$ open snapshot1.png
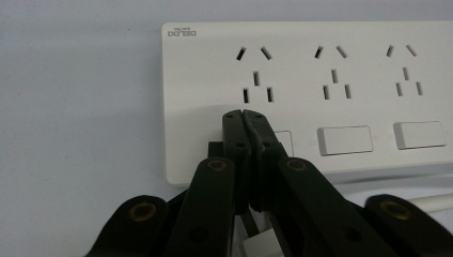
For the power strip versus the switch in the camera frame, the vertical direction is up.
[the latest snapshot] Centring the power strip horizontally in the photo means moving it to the left.
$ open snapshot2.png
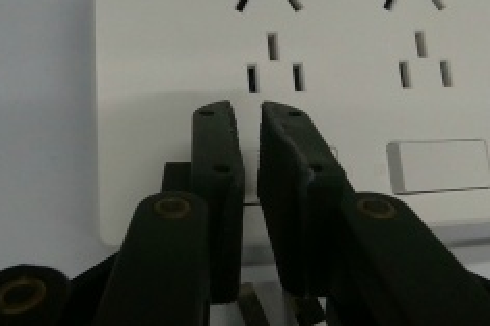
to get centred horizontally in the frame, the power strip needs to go left.
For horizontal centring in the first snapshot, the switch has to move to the left.
